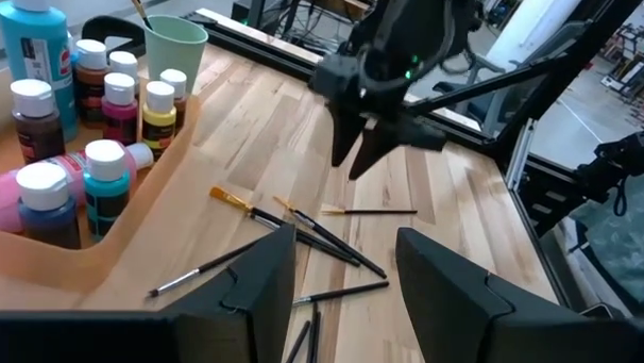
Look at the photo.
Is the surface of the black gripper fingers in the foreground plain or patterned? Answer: Plain
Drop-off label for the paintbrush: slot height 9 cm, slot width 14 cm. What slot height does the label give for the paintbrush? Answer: The label gives a slot height of 9 cm.
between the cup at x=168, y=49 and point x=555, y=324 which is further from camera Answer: Checking the cup at x=168, y=49 against point x=555, y=324, the farther from the camera turns out to be the cup at x=168, y=49.
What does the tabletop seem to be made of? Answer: Light-coloured wood
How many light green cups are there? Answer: Just one
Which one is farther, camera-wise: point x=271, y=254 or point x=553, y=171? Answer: Looking at point x=271, y=254 and point x=553, y=171, the one further back is point x=553, y=171.
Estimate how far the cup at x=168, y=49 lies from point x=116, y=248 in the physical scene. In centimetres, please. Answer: As the crow flies, point x=116, y=248 to the cup at x=168, y=49 is 27.6 centimeters.
